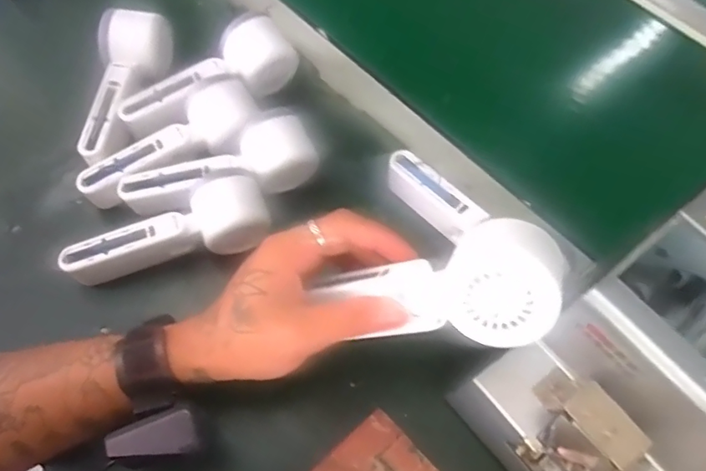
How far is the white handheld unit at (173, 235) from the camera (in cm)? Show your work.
Opposite edges: (58, 258), (268, 206)
Actual span ≈ 18.0 cm
Span in pixels = √((268 − 58)² + (258 − 206)²) = 216 px
Focal length ≈ 510 px
Depth = focal length × actual span / span in pixels = 510 × 18.0 / 216 = 42.5 cm
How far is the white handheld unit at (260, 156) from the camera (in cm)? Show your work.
Opposite edges: (135, 213), (317, 132)
Actual span ≈ 16.8 cm
Span in pixels = √((317 − 135)² + (213 − 132)²) = 199 px
Depth = focal length × actual span / span in pixels = 510 × 16.8 / 199 = 43.1 cm
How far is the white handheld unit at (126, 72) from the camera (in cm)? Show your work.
Opposite edges: (122, 9), (94, 164)
Actual span ≈ 14.3 cm
Span in pixels = √((122 − 94)² + (164 − 9)²) = 158 px
Depth = focal length × actual span / span in pixels = 510 × 14.3 / 158 = 46.2 cm
